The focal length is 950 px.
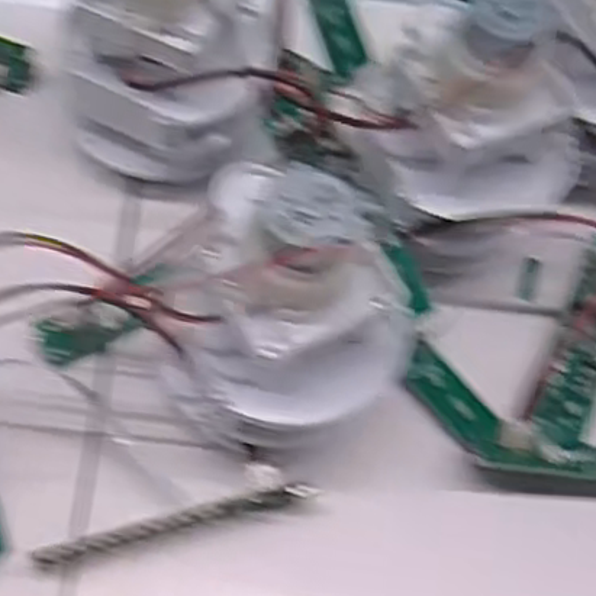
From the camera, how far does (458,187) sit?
306 millimetres

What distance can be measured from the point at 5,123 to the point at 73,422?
12.4 centimetres

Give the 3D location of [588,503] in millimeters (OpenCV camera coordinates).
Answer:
(91, 65, 306)

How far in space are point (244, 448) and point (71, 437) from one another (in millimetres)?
54

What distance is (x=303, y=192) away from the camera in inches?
9.43

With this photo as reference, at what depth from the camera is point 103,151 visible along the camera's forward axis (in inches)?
13.06

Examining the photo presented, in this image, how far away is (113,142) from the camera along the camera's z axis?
0.326 metres

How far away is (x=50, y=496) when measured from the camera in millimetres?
276

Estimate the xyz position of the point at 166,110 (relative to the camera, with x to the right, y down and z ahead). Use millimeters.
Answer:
(-43, -60, 310)

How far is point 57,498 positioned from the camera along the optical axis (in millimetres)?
276

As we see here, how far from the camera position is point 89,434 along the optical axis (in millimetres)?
288

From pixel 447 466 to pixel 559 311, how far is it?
0.227ft

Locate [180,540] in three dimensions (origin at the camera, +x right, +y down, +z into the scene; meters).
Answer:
(-0.034, 0.071, 0.270)

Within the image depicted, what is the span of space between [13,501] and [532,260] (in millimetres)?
196

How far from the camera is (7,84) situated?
35.2 cm

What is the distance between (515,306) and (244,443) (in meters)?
0.111

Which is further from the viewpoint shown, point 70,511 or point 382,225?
point 382,225

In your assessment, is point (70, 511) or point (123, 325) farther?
point (123, 325)

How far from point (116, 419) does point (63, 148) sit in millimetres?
116

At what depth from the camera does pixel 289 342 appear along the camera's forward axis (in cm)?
24.9

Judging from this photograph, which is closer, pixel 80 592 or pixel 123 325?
pixel 80 592
